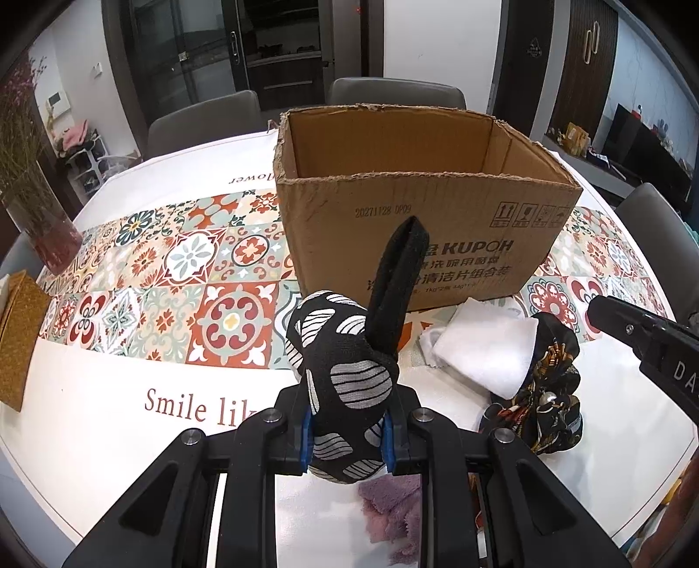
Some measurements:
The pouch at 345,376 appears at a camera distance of 7.6 centimeters.
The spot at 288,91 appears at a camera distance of 253.2 centimeters.
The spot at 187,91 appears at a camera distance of 104.7 centimeters.
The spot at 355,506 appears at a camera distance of 16.3 centimeters.
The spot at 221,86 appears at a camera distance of 108.3 centimeters.
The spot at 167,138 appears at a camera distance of 55.2 centimeters.
